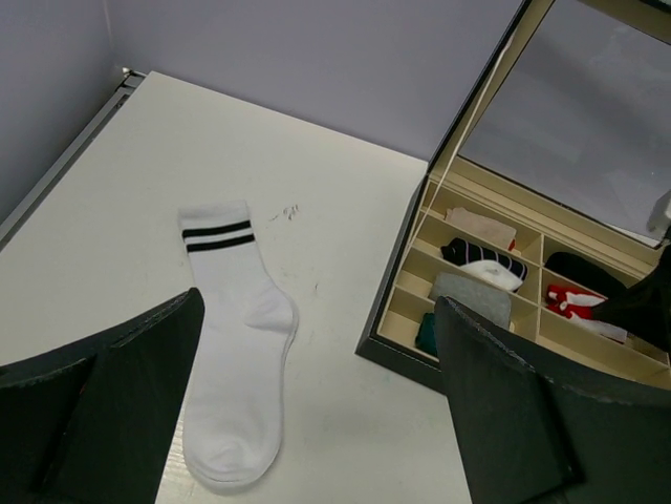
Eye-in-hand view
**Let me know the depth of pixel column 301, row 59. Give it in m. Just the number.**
0.529

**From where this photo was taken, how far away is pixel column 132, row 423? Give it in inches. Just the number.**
3.9

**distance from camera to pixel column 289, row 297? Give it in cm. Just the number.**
42.4

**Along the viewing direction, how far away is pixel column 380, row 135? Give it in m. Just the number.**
0.601

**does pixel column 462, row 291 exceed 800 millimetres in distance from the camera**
no

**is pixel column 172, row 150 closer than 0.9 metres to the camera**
yes

